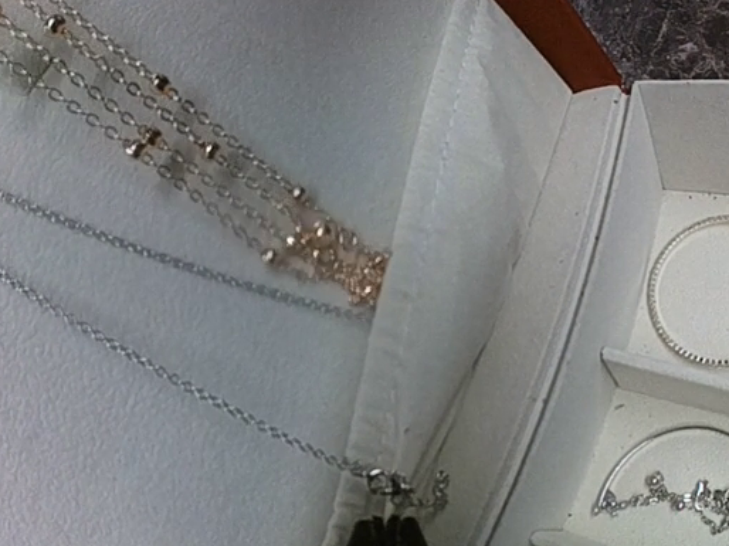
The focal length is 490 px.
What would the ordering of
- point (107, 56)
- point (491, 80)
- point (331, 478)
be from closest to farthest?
1. point (107, 56)
2. point (331, 478)
3. point (491, 80)

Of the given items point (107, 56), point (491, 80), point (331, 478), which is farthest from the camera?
point (491, 80)

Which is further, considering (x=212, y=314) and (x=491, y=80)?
(x=491, y=80)

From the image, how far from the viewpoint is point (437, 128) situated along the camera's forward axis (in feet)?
0.414

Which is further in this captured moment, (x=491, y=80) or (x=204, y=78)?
(x=491, y=80)

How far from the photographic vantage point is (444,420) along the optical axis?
0.124m

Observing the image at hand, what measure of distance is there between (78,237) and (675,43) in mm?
269

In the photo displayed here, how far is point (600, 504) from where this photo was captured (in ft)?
0.420

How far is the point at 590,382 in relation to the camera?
5.15 inches

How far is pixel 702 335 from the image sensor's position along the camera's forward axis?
133 mm

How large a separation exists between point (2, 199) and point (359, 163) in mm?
80

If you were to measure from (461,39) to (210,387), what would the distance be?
11.3 cm

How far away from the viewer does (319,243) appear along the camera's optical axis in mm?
110

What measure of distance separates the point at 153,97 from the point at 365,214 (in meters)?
0.056

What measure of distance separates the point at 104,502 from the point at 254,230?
0.217 ft

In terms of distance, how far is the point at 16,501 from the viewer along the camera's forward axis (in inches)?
2.84

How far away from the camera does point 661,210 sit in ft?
0.520

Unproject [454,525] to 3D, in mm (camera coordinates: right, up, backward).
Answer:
(23, -65, -113)

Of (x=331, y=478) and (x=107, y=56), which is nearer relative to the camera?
(x=107, y=56)

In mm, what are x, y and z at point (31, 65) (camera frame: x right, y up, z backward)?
(-63, 39, -72)

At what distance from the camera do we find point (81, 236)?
0.082 metres

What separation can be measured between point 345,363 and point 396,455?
2.7 centimetres

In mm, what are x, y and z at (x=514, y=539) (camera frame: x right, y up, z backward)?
(40, -72, -114)
